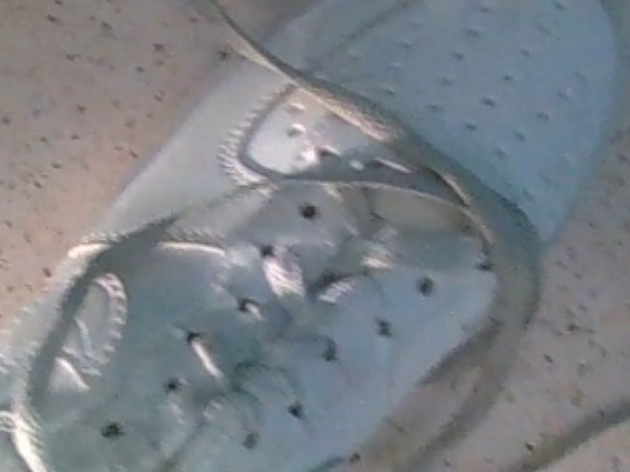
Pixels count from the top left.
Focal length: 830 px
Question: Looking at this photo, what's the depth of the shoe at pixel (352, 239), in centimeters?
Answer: 17.6 cm

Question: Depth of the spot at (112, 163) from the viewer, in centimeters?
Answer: 24.5 cm

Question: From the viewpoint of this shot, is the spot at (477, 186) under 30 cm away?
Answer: Yes

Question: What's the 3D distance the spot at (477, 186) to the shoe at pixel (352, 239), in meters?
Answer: 0.030 m

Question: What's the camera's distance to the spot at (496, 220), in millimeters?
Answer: 185 mm

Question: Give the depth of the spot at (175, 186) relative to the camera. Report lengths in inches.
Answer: 7.9 in

